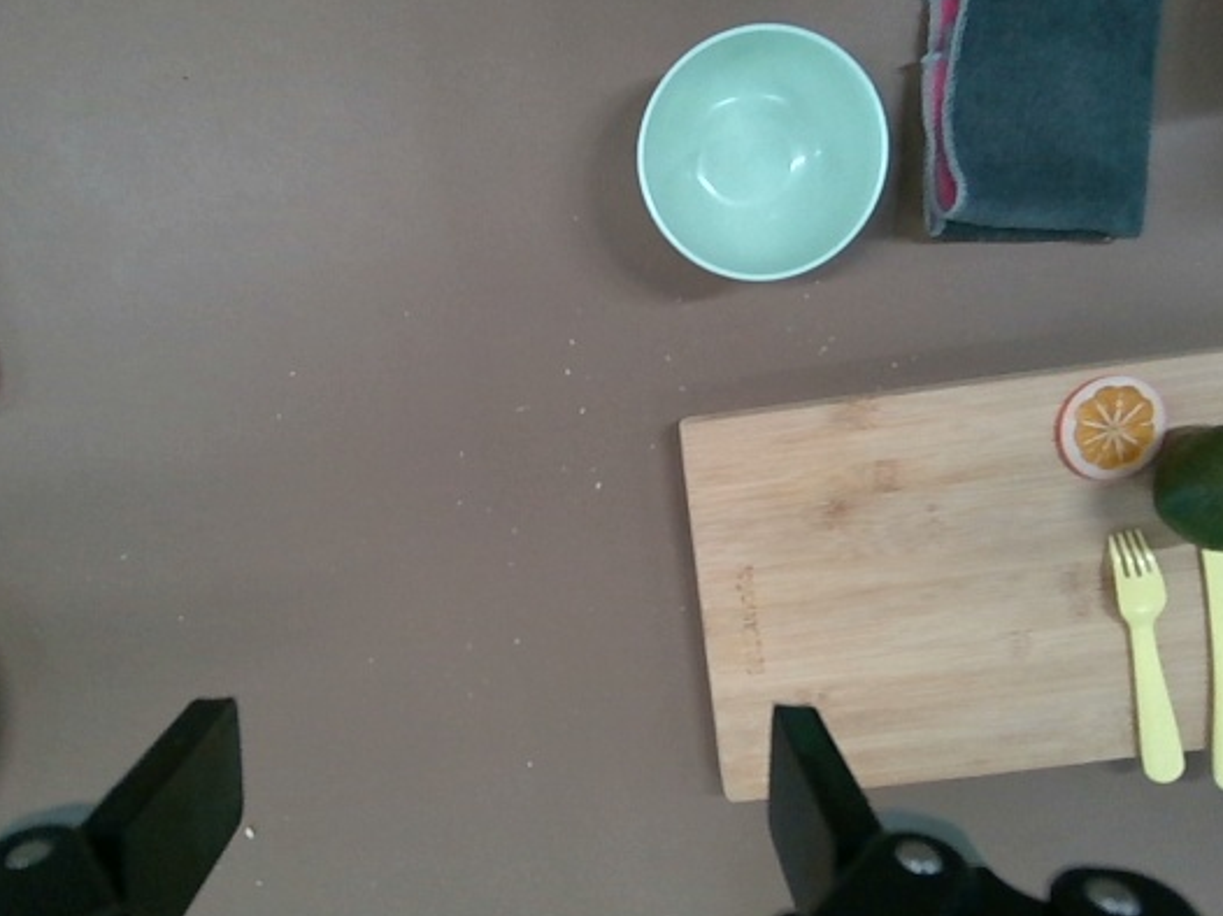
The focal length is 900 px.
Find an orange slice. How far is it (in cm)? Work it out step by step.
Location: (1112, 419)
Endpoints: (1059, 427), (1166, 427)
Apparent span = 1166 - 1059 = 107 px
True span ≈ 5.8 cm
Distance from the camera = focal length * true span / apparent span = 900 * 5.8 / 107 = 48.8 cm
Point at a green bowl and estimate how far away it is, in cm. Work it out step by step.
Location: (766, 126)
Endpoints: (762, 24), (762, 280)
Apparent span = 280 - 24 = 256 px
True span ≈ 12.1 cm
Distance from the camera = focal length * true span / apparent span = 900 * 12.1 / 256 = 42.5 cm
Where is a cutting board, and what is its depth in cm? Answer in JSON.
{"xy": [900, 547], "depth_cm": 50.7}
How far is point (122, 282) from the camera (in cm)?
50.8
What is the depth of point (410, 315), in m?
0.506
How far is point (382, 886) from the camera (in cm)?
57.9
